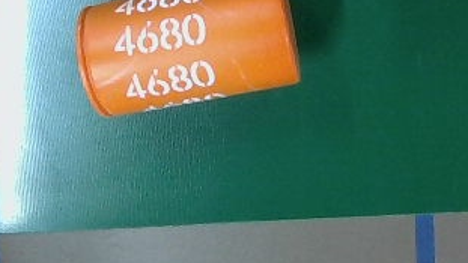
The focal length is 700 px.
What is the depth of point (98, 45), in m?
0.261
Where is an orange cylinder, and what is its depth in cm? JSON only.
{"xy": [205, 41], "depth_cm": 25.4}
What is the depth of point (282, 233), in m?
0.385
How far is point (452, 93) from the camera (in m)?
0.292
